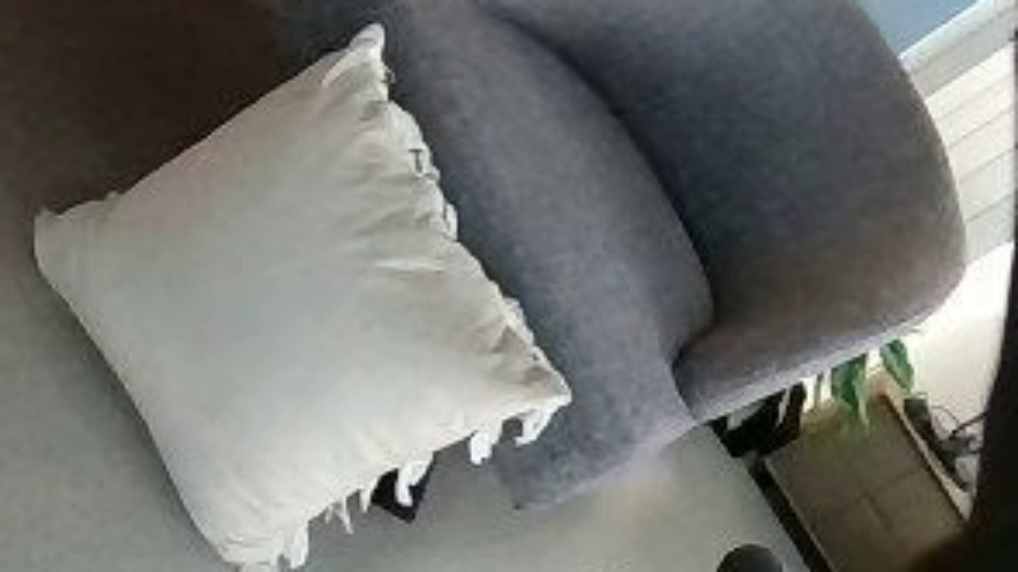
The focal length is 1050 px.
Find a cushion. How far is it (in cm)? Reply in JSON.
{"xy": [282, 299], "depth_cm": 93.0}
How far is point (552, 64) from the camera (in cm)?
137.8
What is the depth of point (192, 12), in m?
1.46
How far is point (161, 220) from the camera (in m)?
0.98
